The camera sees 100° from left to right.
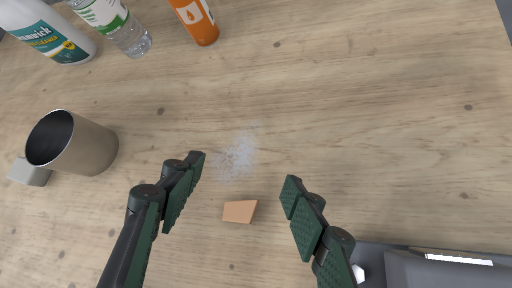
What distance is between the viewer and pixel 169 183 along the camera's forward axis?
11.7 centimetres

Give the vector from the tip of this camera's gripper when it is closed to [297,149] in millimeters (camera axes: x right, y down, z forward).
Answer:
(64, -25, 118)

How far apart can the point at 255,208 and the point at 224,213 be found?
0.130 feet

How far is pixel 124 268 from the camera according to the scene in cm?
6.3

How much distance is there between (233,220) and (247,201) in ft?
0.09

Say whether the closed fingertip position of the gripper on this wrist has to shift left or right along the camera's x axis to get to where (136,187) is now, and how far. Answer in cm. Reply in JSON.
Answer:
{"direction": "left", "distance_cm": 4.7}

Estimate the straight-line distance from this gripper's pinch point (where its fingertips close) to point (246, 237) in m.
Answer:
0.13

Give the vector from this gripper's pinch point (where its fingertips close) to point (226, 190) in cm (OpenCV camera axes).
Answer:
(-3.0, 3.0, 12.4)

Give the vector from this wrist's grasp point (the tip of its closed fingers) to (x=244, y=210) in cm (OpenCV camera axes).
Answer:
(-0.5, 4.9, 9.7)

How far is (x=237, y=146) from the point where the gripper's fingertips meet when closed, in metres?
0.14

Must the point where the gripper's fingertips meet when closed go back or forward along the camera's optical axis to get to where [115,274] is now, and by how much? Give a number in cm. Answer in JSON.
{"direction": "back", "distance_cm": 10.1}

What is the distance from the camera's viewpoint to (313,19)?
0.35 meters

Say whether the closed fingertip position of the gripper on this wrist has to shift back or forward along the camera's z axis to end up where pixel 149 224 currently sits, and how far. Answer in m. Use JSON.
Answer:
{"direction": "back", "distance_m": 0.084}

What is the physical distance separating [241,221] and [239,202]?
0.02 metres

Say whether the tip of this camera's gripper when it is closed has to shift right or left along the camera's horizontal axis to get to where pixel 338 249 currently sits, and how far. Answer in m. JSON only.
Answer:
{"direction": "right", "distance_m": 0.049}

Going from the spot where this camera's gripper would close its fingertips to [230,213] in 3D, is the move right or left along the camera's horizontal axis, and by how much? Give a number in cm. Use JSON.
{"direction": "left", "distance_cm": 2.2}

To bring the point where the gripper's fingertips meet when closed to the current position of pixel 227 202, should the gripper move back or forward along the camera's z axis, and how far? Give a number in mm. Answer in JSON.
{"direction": "forward", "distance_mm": 106}

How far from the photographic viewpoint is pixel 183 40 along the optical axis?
40.8 centimetres

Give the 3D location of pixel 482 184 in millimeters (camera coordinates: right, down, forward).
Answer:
(236, 42, 224)

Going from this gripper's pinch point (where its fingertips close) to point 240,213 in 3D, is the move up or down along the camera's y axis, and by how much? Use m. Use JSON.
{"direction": "down", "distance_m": 0.052}
